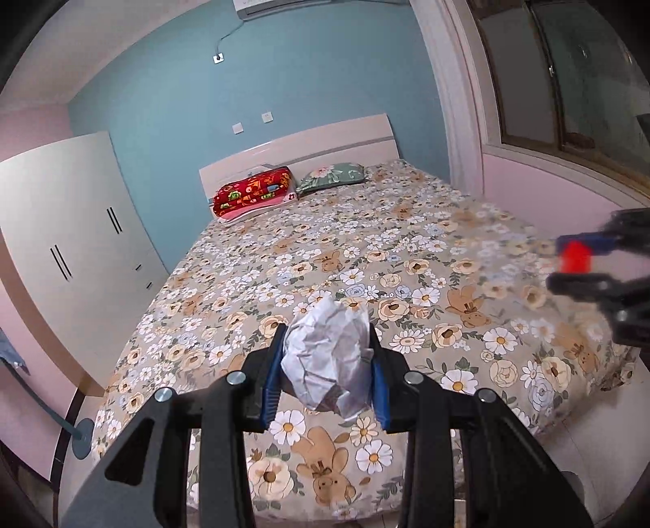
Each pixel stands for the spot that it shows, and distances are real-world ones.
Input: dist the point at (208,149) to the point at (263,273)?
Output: 165.9 cm
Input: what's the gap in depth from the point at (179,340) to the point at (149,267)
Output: 138.9 cm
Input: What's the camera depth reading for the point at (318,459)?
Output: 34.9 cm
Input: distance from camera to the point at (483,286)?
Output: 58.7 cm
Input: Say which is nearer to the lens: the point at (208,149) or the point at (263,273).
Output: The point at (263,273)
